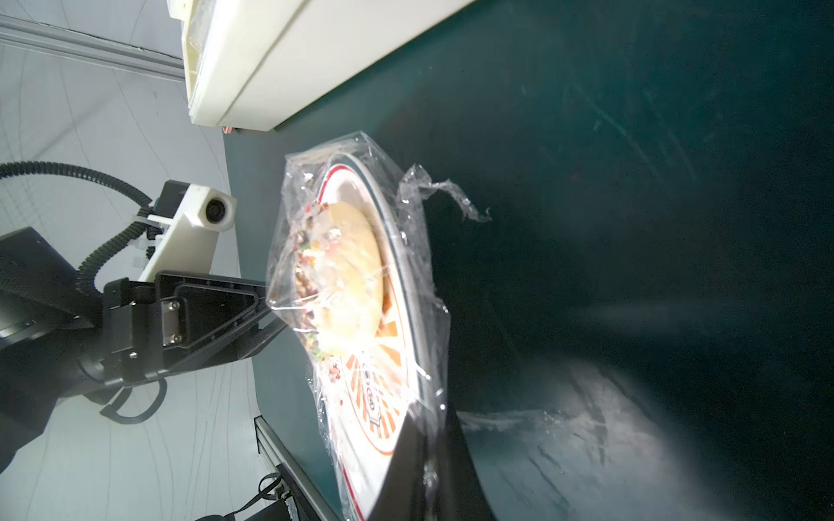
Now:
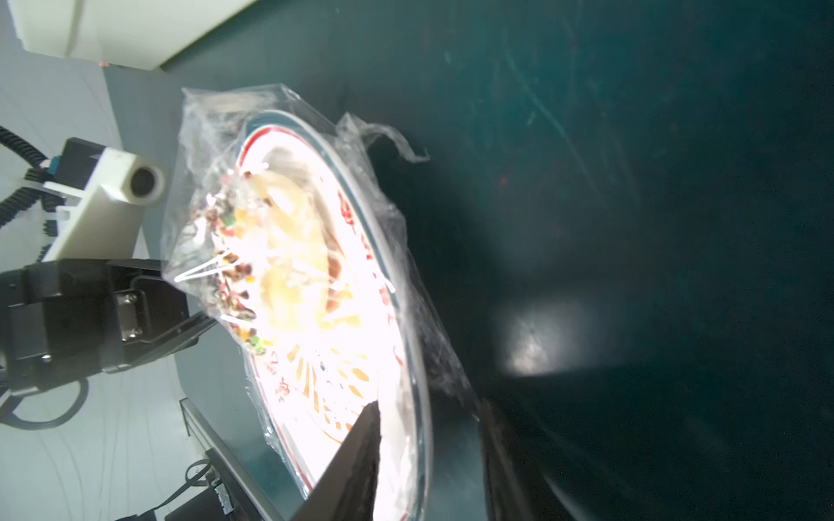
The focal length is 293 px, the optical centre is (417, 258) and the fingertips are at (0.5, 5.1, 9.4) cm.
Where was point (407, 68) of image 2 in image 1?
[489, 102]
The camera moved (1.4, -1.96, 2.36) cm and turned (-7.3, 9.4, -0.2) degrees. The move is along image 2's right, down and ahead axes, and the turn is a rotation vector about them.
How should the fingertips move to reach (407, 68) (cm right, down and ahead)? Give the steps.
In image 1: (489, 102)
Lens distortion: small
Corrected for the turn = (489, 102) rotated by (7.3, -9.4, 0.2) degrees = (444, 56)
Disparity in x = 444 − 407 = 37 px
Pixels from centre = 444 − 417 = 27 px
Depth = (focal length × move right − pixels from centre × move ahead) / disparity = (293 × 1.4 − 27 × 2.36) / 37 = (410.2 − 63.72) / 37 = 346.48 / 37 = 9.4 cm
Right of the camera ≈ -0.3 cm
Down from the camera ≈ -5.7 cm
Offset = (right, down, depth) − fingertips = (-0.3, -5.7, 9.4) − (0.5, 5.1, 9.4) = (-0.8, -10.8, 0.0) cm
If I closed now, would that point be between the fingertips? no
